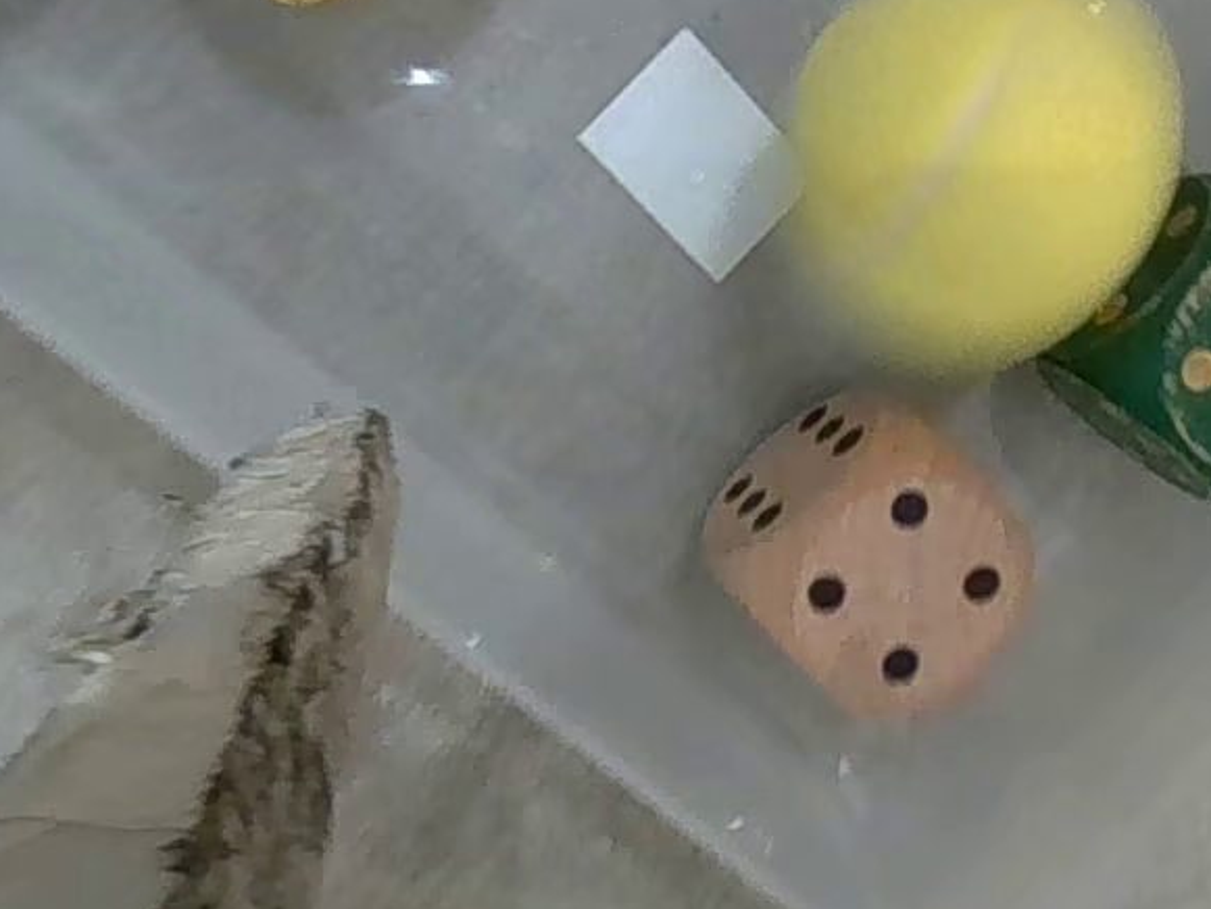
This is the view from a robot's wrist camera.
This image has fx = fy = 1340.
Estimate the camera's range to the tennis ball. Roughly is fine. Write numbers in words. ten inches
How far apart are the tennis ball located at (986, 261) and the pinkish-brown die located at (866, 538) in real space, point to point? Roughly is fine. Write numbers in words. two inches
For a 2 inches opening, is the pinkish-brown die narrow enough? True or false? false
